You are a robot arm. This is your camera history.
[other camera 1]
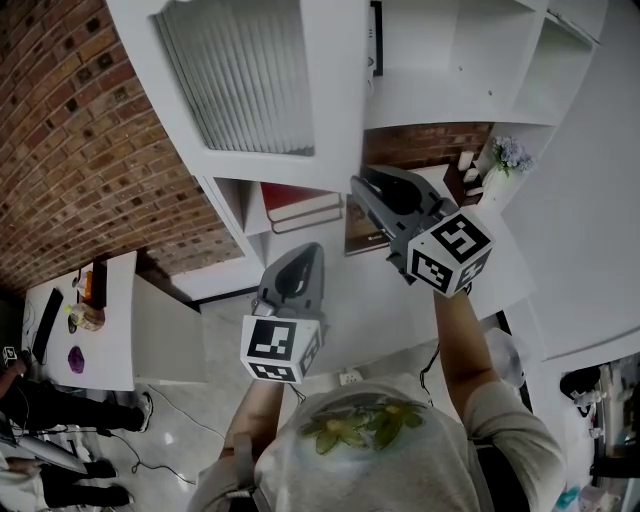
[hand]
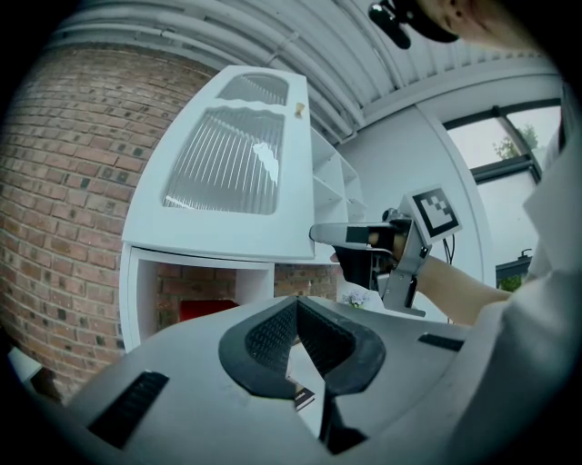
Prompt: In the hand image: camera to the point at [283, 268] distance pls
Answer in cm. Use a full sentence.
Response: The camera depth at the point at [283, 268] is 70.1 cm.

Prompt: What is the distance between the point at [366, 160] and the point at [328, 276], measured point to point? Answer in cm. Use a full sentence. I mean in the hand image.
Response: Going straight from the point at [366, 160] to the point at [328, 276] covers 118.9 cm.

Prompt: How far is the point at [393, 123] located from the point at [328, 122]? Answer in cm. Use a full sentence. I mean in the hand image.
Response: The point at [393, 123] and the point at [328, 122] are 70.8 cm apart.

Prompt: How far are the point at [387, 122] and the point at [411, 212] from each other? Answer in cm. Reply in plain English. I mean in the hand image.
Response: Straight-line distance, the point at [387, 122] to the point at [411, 212]: 171.2 cm.

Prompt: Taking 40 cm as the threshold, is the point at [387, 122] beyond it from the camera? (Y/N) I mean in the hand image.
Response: Y.

